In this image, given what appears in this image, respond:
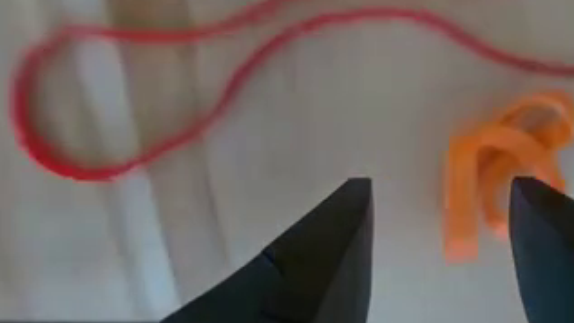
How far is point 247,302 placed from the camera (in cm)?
6.5

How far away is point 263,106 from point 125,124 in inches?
1.10

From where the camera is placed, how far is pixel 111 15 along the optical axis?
0.404ft

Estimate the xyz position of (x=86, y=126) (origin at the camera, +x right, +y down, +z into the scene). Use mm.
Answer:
(-40, -8, 127)

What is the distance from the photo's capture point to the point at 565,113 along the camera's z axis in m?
0.130

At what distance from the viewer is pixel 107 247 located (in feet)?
0.435

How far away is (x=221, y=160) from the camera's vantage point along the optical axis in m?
0.130

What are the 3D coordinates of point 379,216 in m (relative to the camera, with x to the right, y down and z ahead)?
(0.021, 0.012, 0.134)

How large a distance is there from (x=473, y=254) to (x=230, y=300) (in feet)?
0.285

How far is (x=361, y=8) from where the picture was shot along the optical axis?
124 millimetres

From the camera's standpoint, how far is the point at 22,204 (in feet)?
0.427

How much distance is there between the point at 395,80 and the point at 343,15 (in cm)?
1.8

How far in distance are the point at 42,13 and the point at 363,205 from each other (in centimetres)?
7.6

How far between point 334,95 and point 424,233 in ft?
0.126

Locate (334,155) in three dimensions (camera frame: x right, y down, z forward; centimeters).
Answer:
(1.1, -0.2, 13.0)

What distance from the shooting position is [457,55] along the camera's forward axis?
127mm

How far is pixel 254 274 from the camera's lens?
7.1 centimetres

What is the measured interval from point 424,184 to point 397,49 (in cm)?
3.1
